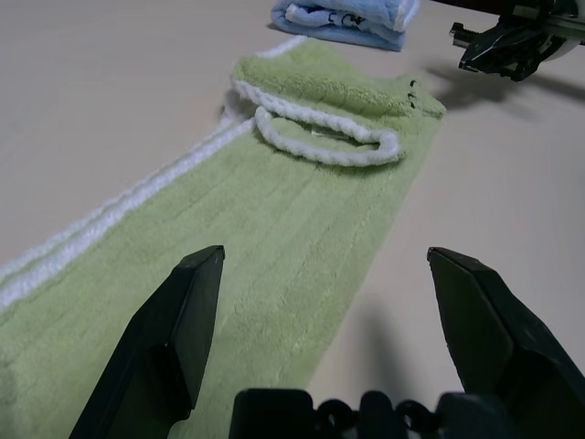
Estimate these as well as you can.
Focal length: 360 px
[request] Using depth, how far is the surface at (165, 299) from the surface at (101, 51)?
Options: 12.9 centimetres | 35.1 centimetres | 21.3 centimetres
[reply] 35.1 centimetres
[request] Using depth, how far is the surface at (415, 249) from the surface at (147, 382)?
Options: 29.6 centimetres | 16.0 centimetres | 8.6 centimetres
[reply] 16.0 centimetres
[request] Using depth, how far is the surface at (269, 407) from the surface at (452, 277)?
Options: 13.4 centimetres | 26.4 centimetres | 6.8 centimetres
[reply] 6.8 centimetres
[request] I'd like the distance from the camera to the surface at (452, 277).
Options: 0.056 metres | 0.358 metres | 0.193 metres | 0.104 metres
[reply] 0.104 metres
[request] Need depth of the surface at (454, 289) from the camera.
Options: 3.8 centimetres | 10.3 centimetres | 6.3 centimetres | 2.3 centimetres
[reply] 10.3 centimetres
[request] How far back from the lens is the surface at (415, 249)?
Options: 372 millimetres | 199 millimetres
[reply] 199 millimetres
